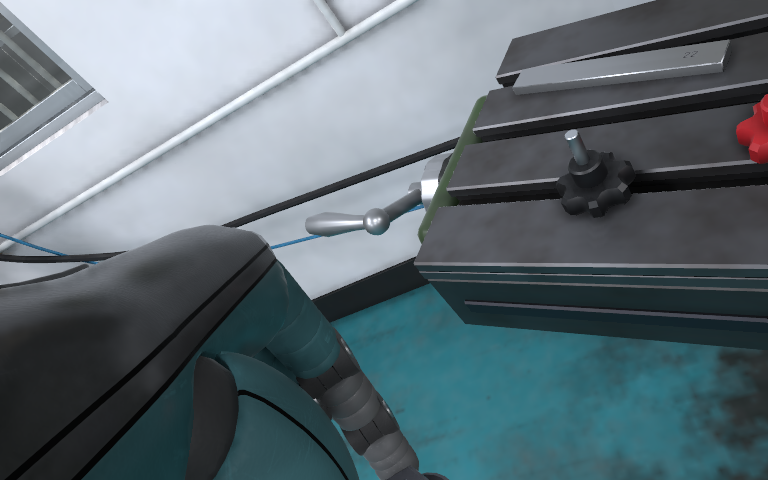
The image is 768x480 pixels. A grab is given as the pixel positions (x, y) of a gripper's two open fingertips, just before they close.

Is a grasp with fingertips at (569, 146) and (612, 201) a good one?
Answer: Yes

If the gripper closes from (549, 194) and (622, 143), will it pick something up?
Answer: Yes

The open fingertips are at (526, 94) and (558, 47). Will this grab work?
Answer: No

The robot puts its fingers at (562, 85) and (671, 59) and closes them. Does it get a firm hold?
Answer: No

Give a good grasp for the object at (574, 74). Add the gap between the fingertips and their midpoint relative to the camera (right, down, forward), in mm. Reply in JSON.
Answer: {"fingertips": [[601, 94], [621, 52]], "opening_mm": 44, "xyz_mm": [163, -119, 419]}

